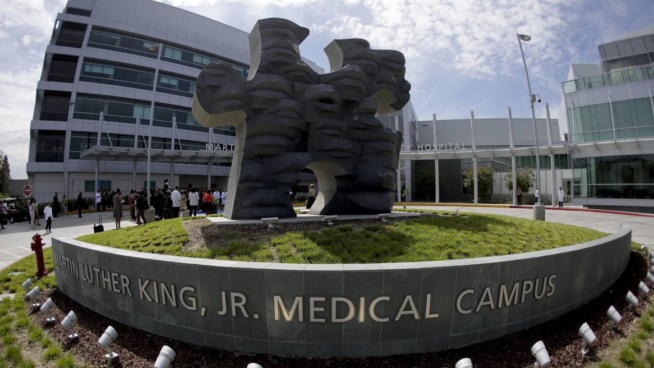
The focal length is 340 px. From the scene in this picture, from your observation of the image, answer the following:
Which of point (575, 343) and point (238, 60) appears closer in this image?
point (575, 343)

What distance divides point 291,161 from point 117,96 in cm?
3599

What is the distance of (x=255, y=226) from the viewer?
9853 millimetres

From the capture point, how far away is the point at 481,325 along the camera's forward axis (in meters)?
5.44

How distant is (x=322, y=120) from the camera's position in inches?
468

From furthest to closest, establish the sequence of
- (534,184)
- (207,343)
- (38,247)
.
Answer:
(534,184) > (38,247) > (207,343)

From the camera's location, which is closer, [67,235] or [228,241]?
[228,241]

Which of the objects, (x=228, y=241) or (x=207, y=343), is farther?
(x=228, y=241)

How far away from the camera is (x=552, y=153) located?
1241 inches

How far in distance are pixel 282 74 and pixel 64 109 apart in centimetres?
3665

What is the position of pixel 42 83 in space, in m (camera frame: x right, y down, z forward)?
(-29.87, -10.59, 36.00)

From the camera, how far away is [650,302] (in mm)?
7639

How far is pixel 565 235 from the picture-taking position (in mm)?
10347

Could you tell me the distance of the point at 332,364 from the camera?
4845 millimetres

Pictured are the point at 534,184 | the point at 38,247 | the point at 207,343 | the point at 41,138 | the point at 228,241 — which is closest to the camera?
the point at 207,343

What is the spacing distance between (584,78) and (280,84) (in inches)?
1320

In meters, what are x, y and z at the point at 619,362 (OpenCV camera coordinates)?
(4.38, 2.67, 5.19)

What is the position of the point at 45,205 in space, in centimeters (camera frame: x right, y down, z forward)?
(-2374, 177, 2893)

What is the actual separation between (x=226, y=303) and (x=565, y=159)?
160ft

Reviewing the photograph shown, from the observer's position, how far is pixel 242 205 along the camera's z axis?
11.1 metres

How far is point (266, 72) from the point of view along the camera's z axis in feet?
38.7

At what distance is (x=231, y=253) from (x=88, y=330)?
282 centimetres

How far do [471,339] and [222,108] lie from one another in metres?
9.31
